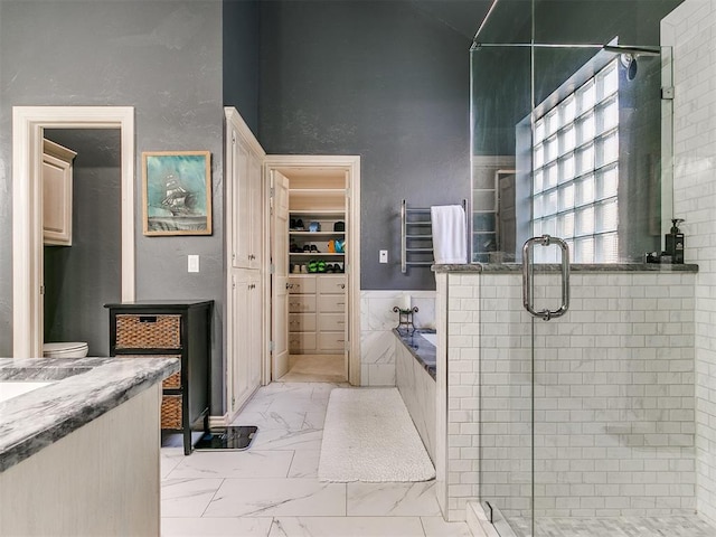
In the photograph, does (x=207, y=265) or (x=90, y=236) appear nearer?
(x=207, y=265)

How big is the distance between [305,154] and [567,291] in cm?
264

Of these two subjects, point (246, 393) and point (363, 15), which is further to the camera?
point (363, 15)

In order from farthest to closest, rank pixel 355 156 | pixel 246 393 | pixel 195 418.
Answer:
pixel 355 156, pixel 246 393, pixel 195 418

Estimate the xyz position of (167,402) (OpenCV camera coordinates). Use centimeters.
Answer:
(-104, 73, 216)

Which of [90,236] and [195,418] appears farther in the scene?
[90,236]

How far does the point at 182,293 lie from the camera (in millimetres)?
2549

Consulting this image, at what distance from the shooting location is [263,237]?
11.6 ft

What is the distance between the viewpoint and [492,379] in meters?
1.60

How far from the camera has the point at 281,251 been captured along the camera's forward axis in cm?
386

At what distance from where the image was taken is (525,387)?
1512 mm

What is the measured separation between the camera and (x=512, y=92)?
74.4 inches

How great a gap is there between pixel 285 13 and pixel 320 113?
3.11 feet

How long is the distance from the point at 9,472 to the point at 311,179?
16.2 ft

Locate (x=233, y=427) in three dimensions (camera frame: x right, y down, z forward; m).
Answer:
(-0.79, 1.01, 2.50)

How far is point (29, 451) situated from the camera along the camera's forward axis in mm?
462

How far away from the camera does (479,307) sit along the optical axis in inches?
64.2

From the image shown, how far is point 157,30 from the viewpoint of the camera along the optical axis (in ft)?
8.39

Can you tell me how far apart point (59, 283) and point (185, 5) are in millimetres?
2220

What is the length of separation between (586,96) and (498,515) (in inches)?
71.3

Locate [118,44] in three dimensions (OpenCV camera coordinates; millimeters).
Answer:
(-1559, -1457, 2564)

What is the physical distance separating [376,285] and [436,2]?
2.52 m

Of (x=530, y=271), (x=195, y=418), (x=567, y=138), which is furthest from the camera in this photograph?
(x=195, y=418)
